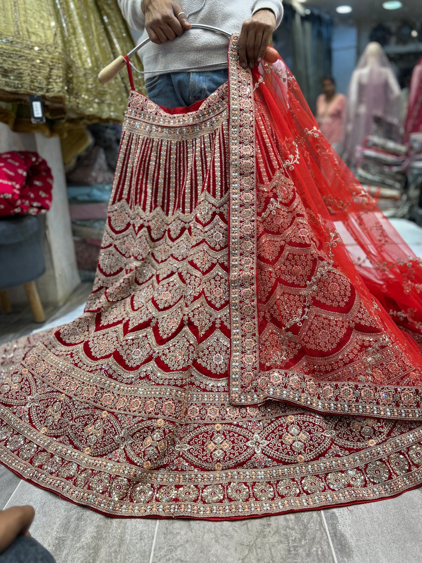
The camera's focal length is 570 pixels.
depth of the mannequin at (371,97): 3.8 m.
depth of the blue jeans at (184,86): 1.5 m.
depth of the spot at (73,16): 1.9 m.
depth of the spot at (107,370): 1.4 m.
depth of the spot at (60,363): 1.5 m.
